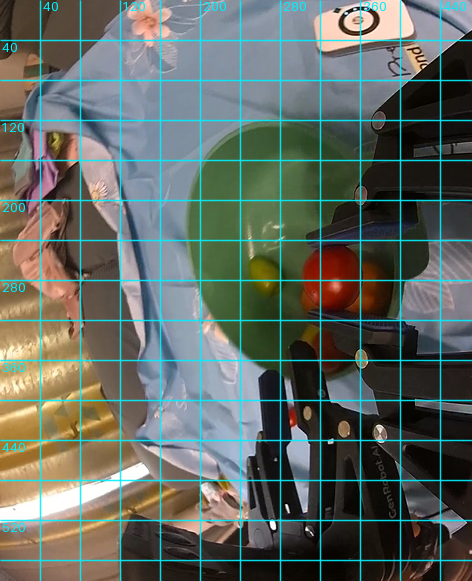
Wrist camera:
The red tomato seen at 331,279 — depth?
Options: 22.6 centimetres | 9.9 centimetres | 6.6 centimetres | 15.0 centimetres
9.9 centimetres
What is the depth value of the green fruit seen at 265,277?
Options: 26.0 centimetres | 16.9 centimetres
26.0 centimetres
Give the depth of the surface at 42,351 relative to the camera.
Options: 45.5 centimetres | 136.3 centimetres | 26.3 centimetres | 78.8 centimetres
78.8 centimetres
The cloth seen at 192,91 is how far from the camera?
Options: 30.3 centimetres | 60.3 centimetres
30.3 centimetres
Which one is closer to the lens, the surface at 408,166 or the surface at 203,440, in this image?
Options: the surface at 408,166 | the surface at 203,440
the surface at 408,166
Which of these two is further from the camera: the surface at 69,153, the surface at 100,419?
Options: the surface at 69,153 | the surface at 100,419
the surface at 100,419
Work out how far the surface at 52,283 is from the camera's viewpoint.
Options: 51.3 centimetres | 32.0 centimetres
51.3 centimetres
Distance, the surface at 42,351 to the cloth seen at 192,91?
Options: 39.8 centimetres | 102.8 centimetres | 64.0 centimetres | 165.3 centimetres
102.8 centimetres
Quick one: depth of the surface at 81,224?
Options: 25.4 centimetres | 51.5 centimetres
51.5 centimetres
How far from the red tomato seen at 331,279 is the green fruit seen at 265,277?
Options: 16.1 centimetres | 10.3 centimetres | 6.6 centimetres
16.1 centimetres
